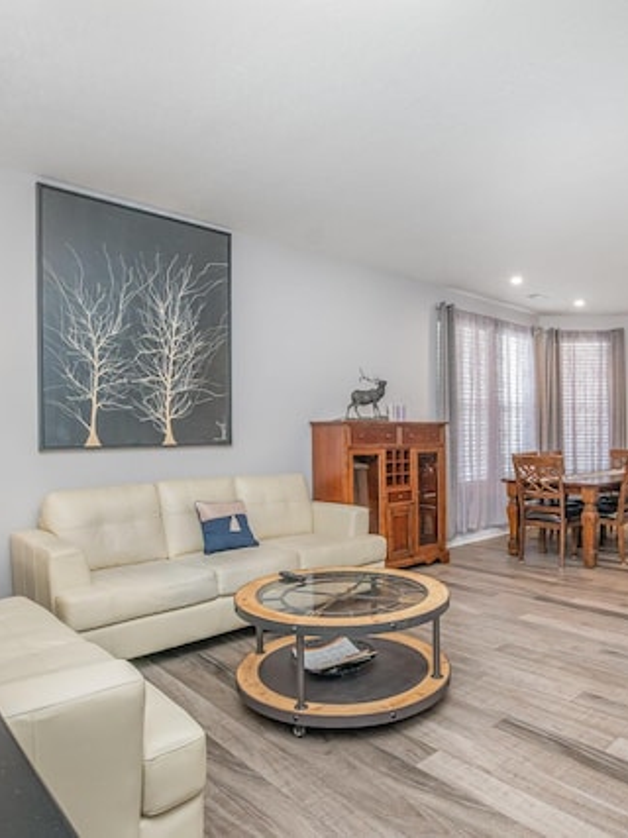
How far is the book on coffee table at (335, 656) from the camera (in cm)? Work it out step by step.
Opposite edges: (305, 670), (375, 649)
True size: about 34.6 cm
Apparent size = sqrt((375 - 305)^2 + (670 - 649)^2) = 73 px
Focal length: about 600 px
Distance from the camera = focal length * true size / apparent size = 600 * 34.6 / 73 = 284.4 cm
